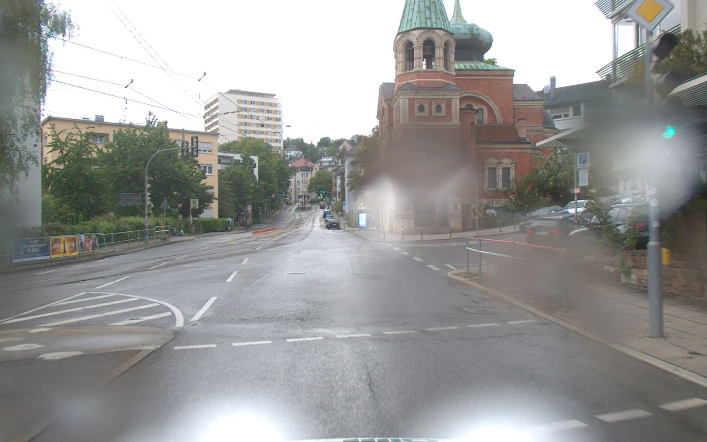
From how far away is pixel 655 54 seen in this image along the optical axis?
7576 millimetres

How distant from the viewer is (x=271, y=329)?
27.2 ft

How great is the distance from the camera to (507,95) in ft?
177

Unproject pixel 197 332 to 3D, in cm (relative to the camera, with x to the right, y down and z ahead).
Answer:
(-219, 148, 806)

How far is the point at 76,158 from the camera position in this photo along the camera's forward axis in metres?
58.4

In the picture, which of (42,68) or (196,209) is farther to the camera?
(196,209)

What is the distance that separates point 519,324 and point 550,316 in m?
0.95

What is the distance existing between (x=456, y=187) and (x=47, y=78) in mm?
28293

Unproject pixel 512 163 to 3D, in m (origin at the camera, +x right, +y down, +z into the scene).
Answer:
(12.80, -4.27, 49.67)

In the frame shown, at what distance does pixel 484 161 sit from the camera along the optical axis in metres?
49.5

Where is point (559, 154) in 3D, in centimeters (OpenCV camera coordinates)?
(1671, -496, 4958)

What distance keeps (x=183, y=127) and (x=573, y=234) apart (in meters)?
56.9

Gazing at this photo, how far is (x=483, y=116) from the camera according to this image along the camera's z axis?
178ft

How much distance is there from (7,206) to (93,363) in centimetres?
3021

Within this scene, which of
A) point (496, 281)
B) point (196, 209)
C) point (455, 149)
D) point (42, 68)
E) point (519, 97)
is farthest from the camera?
point (196, 209)

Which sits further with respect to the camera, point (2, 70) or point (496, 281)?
point (2, 70)

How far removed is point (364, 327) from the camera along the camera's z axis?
844 cm

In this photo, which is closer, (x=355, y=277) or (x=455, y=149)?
(x=355, y=277)

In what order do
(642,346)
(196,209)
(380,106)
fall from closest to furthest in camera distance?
1. (642,346)
2. (380,106)
3. (196,209)

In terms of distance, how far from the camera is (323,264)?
19.3m

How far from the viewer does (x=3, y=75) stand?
2457 cm

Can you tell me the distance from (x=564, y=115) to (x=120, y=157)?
184ft

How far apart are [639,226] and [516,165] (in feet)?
123
